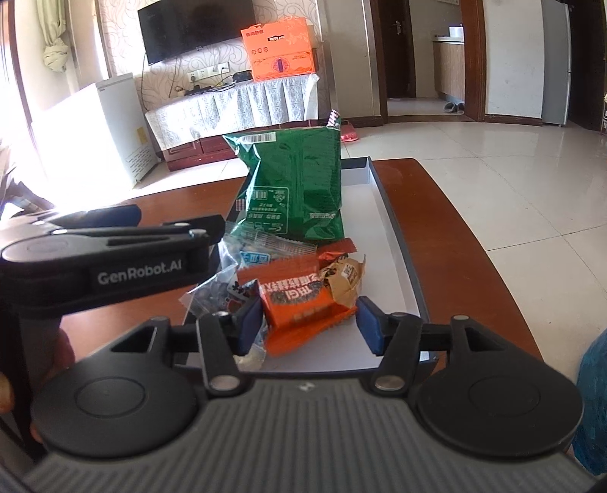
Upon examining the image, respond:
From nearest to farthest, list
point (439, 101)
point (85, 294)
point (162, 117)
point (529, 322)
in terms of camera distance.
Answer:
1. point (85, 294)
2. point (529, 322)
3. point (162, 117)
4. point (439, 101)

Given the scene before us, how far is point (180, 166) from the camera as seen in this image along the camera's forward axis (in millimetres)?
1925

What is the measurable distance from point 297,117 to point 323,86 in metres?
0.477

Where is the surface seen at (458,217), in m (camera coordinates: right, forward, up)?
(0.181, 0.307, 0.020)

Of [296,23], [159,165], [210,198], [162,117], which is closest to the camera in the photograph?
[210,198]

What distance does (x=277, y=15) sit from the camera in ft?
5.348

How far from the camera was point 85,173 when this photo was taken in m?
1.625

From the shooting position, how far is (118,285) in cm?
8.3

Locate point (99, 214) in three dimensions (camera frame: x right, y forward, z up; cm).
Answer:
(-14.7, 15.7, 1.4)

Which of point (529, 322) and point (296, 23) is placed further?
point (296, 23)

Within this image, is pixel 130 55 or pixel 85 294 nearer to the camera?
pixel 85 294

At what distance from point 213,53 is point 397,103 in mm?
2010

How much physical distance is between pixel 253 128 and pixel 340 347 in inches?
71.34

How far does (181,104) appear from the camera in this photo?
162.3cm

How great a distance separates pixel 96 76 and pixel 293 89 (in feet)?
6.283

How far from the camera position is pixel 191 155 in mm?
1879

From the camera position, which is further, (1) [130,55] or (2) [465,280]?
(1) [130,55]

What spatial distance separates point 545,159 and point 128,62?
3.371 metres

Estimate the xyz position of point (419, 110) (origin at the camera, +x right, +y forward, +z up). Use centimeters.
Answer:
(111.9, 249.9, 125.4)

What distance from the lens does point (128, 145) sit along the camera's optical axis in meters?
1.718

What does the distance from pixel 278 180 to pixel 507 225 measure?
111.4cm

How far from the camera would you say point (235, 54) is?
179.9 centimetres

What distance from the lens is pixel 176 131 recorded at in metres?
1.742
